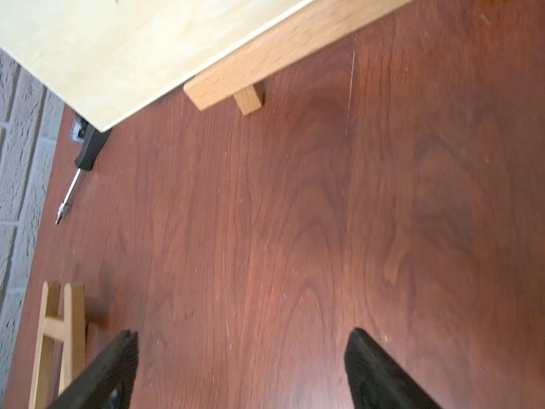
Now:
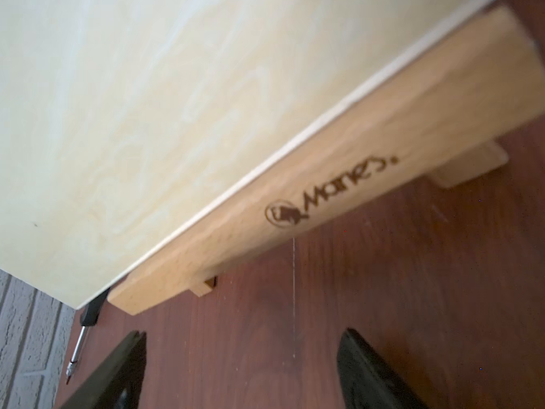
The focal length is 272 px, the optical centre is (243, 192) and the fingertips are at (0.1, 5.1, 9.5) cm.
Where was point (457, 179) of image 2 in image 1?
out of view
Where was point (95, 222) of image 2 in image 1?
[195, 0]
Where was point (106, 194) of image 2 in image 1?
out of view
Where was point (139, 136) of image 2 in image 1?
out of view
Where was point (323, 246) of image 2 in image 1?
[383, 53]
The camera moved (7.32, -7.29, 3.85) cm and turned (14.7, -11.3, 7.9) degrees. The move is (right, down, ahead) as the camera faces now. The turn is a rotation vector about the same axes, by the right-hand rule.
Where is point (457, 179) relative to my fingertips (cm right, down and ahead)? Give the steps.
Match in image 1: out of view, so can't triangulate
Estimated depth: about 8.8 cm
Right of the camera = (x - centre x) * depth / focal length = (457 - 243) * 8.8 / 272 = 6.9 cm
Down from the camera = (y - centre y) * depth / focal length = (179 - 192) * 8.8 / 272 = -0.4 cm
From the fingertips = (right, down, depth) - fingertips = (6.9, -0.4, 8.8) - (0.1, 5.1, 9.5) = (6.8, -5.5, -0.7) cm
Between the fingers? no
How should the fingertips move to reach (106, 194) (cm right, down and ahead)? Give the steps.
Match in image 1: out of view, so can't triangulate
Estimated depth: about 11.2 cm
Right of the camera = (x - centre x) * depth / focal length = (106 - 243) * 11.2 / 272 = -5.6 cm
Down from the camera = (y - centre y) * depth / focal length = (194 - 192) * 11.2 / 272 = 0.1 cm
From the fingertips = (right, down, depth) - fingertips = (-5.6, 0.1, 11.2) - (0.1, 5.1, 9.5) = (-5.7, -5.0, 1.7) cm
Between the fingers? no
